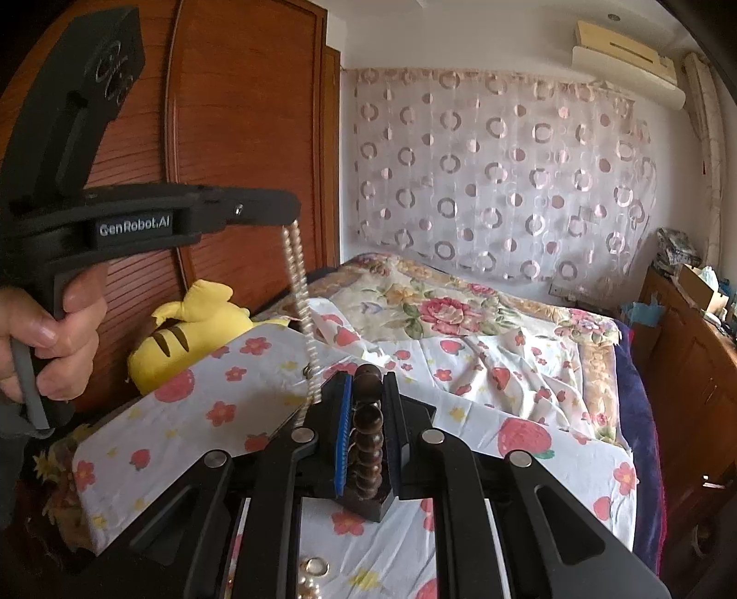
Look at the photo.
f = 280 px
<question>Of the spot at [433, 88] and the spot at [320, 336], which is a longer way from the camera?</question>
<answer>spot at [433, 88]</answer>
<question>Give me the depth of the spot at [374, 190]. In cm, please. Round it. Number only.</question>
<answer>208</answer>
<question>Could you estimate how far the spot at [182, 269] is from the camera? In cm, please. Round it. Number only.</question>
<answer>76</answer>
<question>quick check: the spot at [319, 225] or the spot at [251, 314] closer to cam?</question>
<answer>spot at [251, 314]</answer>
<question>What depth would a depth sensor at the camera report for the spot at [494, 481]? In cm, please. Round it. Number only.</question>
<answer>6</answer>
